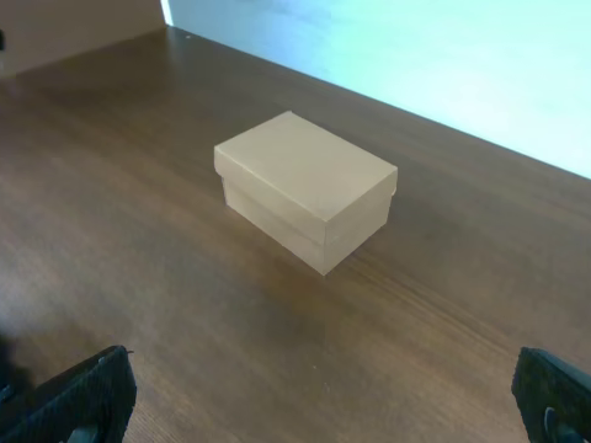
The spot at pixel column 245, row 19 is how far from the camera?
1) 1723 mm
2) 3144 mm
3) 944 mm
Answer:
3)
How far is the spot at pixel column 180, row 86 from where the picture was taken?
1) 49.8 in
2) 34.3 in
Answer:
2)
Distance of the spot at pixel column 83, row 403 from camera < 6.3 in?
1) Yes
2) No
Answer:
1)
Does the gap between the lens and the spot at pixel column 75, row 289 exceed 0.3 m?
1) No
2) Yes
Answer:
2)
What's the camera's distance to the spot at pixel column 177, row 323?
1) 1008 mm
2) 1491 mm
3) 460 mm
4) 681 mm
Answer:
3)
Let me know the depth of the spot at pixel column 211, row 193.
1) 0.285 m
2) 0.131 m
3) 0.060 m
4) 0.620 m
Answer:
4)
